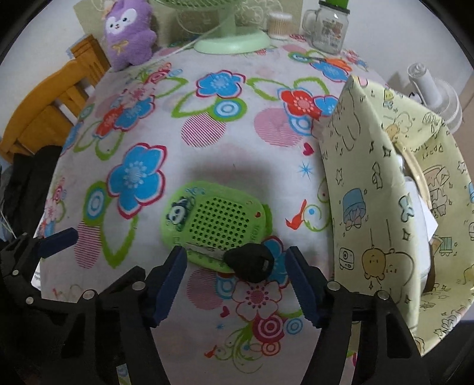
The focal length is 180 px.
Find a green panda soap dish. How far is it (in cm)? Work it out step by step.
Pixel: (213, 221)
Endpoints: (164, 213), (266, 219)
Size in the image = √((266 − 164)² + (219 − 213)²) = 102 px
Real size ≈ 9.3 cm
Depth = focal length × real size ÷ size in the image = 180 × 9.3 ÷ 102 = 16.4 cm
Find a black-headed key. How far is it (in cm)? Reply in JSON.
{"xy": [252, 265], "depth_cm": 13.6}
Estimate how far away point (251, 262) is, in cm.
13.6
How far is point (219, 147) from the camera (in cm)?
19.2
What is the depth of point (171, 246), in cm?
15.2
